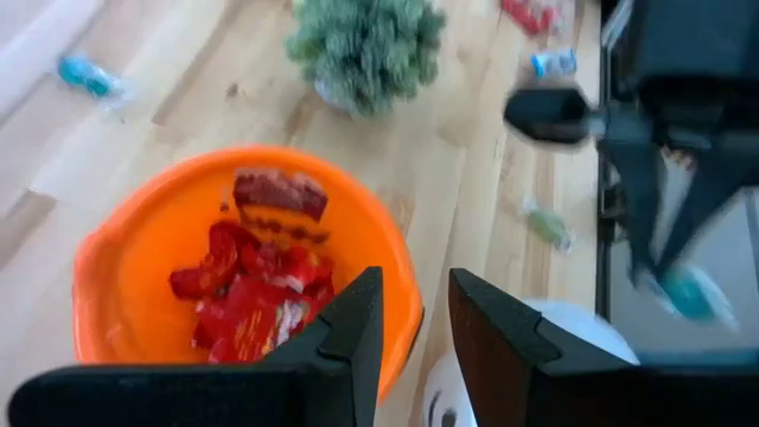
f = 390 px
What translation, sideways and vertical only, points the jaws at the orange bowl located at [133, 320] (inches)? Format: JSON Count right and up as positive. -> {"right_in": -5.7, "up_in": -2.6}
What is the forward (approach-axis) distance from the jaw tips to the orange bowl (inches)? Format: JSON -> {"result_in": 3.0}
